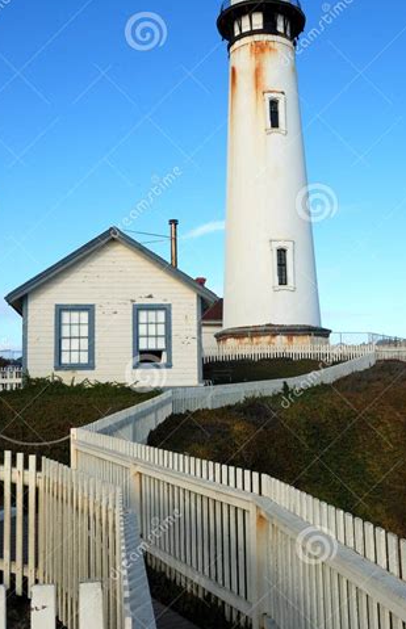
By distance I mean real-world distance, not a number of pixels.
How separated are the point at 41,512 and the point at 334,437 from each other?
11.2 metres

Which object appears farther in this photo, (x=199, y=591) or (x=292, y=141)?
(x=292, y=141)

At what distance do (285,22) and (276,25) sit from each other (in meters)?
0.76

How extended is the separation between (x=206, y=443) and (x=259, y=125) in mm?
20942

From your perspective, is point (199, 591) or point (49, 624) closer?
point (49, 624)

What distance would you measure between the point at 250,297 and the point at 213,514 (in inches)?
959

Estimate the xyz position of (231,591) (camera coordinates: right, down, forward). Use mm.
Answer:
(275, 2612, 6097)

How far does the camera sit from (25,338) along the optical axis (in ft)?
65.0

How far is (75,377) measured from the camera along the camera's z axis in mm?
19874

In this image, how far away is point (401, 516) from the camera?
15.1 m

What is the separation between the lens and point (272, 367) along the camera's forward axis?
27771 millimetres

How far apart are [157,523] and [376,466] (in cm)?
1011

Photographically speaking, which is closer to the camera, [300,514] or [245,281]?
[300,514]

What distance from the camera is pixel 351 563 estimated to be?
3.96 m

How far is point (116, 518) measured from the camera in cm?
464

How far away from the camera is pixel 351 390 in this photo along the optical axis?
21.1m

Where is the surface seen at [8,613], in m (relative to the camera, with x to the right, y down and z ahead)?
(-1.75, 2.69, 5.91)

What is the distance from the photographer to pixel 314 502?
4.78 meters

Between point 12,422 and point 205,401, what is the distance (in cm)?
549

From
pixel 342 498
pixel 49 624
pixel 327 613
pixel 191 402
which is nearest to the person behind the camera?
pixel 49 624

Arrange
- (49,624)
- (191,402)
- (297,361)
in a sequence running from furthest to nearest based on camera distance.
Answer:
1. (297,361)
2. (191,402)
3. (49,624)

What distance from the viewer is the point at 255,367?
2805 centimetres

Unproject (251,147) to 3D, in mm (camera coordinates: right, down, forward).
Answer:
(2362, -8093, 30898)
